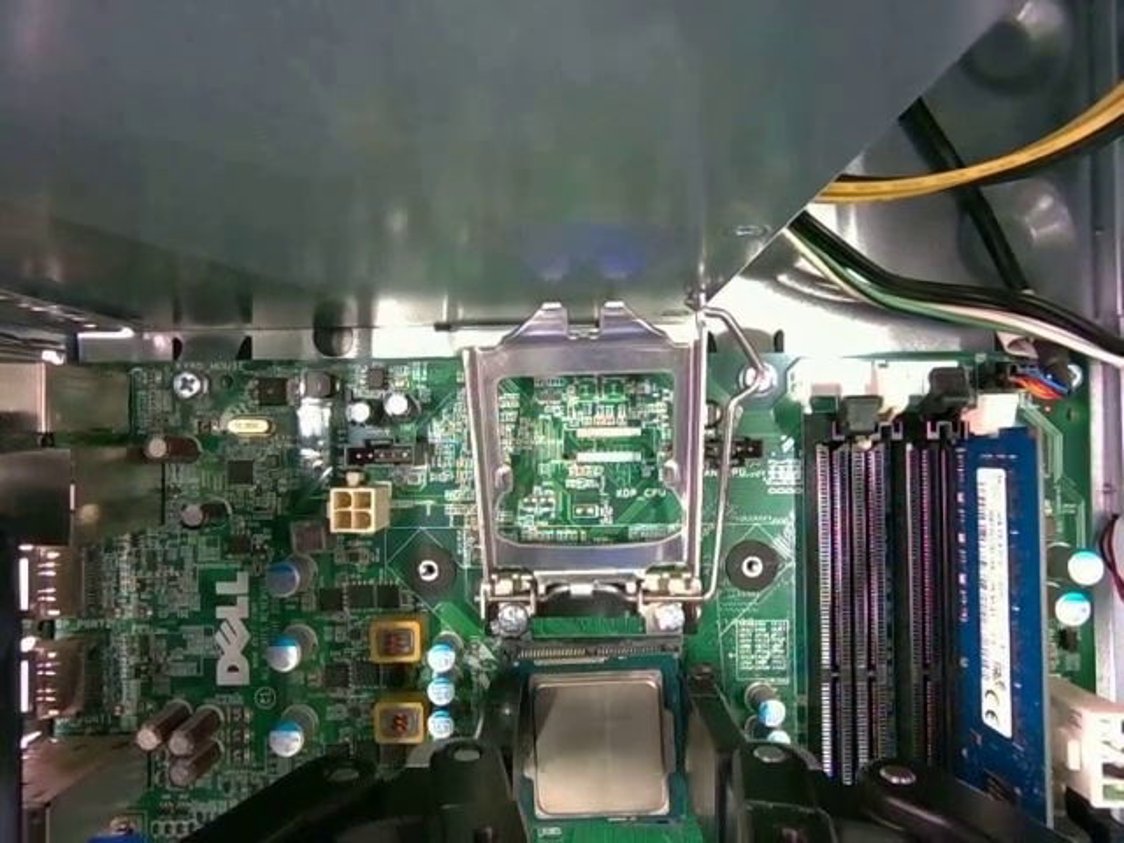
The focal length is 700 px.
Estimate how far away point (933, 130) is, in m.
0.170
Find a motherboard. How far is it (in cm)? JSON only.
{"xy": [582, 459], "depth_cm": 16.2}
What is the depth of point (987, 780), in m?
0.143
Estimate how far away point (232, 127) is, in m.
0.062
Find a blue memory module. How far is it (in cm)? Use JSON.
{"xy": [994, 745], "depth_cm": 14.1}
